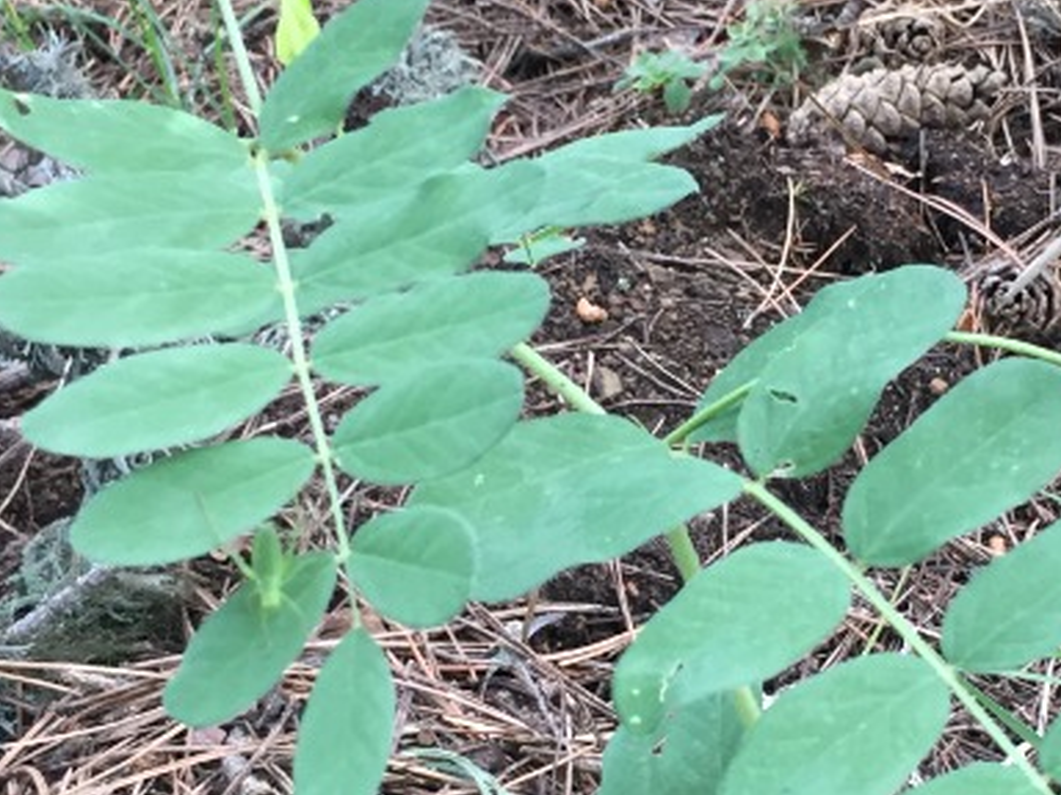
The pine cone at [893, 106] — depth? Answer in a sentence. Its depth is about 0.488 meters.
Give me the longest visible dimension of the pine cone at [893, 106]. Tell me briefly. close to 0.050 meters
